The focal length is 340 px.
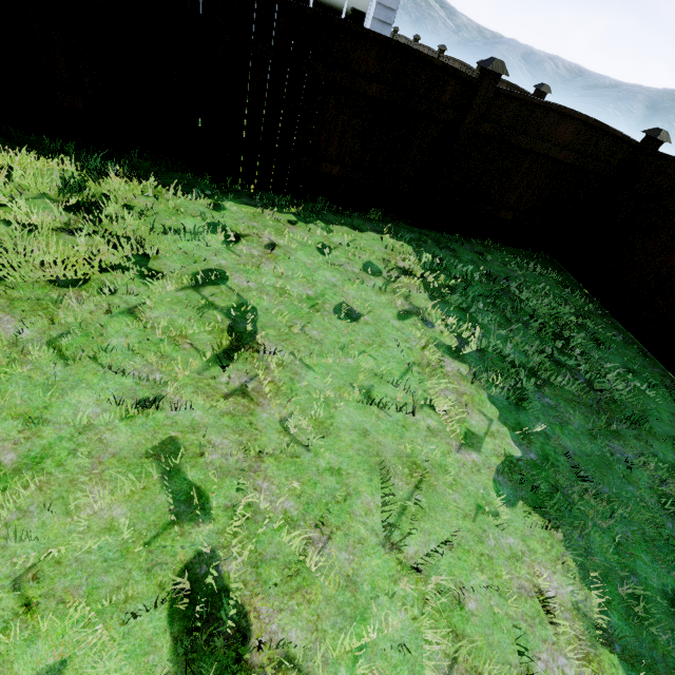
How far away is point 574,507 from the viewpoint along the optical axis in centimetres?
263

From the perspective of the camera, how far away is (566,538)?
2.43m

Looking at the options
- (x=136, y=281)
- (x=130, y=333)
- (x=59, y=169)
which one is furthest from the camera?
(x=59, y=169)

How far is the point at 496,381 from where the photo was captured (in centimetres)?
343

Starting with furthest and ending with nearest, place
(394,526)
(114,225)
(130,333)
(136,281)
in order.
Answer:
(114,225) > (136,281) > (130,333) > (394,526)

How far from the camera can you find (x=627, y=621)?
2.14 m

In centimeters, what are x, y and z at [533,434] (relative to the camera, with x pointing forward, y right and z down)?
(306, 177, 87)

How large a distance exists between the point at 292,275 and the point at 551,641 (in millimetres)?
3438

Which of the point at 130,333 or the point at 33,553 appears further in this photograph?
the point at 130,333

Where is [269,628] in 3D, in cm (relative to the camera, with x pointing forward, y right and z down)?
(163, -33, 141)

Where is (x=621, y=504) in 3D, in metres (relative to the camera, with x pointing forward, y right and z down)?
(2.78, 2.34, 1.38)

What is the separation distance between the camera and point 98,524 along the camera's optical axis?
172cm

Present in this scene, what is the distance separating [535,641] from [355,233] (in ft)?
14.5

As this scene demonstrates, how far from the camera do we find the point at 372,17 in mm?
7625

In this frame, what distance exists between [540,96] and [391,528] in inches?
357

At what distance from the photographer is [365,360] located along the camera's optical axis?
310 cm

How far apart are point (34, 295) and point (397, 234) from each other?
4344 millimetres

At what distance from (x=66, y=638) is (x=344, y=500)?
141 centimetres

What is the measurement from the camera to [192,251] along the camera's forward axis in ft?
11.4

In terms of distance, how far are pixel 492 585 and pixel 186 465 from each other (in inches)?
78.6

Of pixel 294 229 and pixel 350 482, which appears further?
pixel 294 229

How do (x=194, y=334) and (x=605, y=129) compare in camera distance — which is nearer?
(x=194, y=334)

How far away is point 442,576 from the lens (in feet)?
6.41
